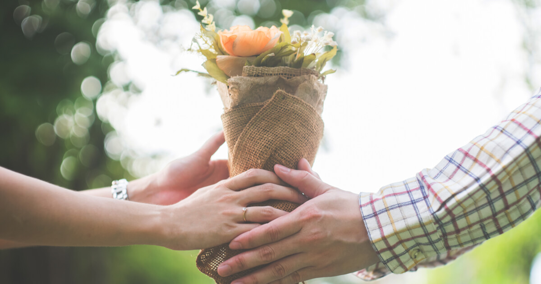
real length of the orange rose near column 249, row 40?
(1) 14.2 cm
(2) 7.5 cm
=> 2
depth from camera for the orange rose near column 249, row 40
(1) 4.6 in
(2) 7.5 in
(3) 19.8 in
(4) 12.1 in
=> 3
